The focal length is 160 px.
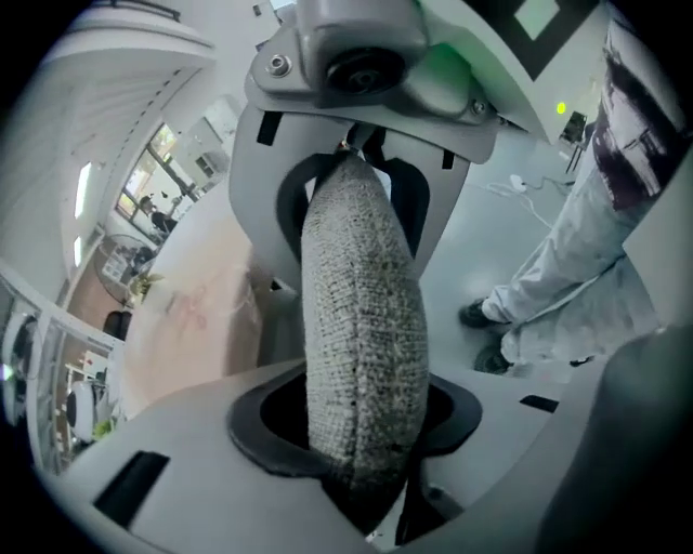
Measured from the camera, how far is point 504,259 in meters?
0.761

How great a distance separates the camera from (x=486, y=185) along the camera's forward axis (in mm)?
1033

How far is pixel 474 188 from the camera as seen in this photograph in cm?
105.2

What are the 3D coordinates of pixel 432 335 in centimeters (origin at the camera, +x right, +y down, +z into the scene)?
(39.2, 29.2, 72.1)

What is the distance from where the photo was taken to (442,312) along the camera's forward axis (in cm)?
75.6

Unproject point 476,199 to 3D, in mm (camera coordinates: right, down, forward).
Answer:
(952, -581, 1000)

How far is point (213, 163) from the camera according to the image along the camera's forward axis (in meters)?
2.028

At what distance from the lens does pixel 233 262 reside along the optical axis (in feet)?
0.601

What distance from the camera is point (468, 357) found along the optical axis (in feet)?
1.981

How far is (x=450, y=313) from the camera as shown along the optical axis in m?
0.738

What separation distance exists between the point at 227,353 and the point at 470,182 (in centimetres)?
171.8

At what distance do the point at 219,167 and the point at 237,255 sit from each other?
3.482 m

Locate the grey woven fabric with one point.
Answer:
[363, 347]
